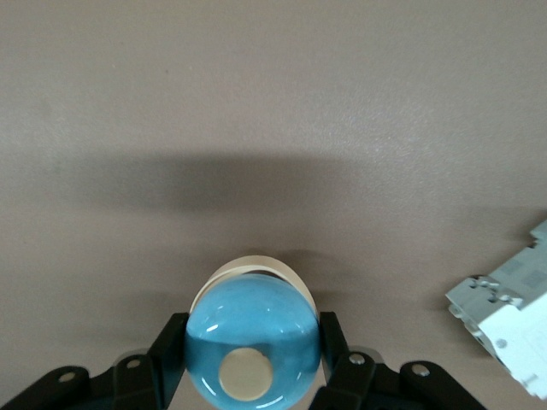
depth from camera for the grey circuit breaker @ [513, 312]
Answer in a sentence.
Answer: In camera coordinates, the grey circuit breaker @ [513, 312] has a depth of 5.3 inches.
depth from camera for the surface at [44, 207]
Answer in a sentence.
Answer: In camera coordinates, the surface at [44, 207] has a depth of 7.4 inches.
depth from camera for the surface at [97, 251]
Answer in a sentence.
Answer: In camera coordinates, the surface at [97, 251] has a depth of 7.4 inches.
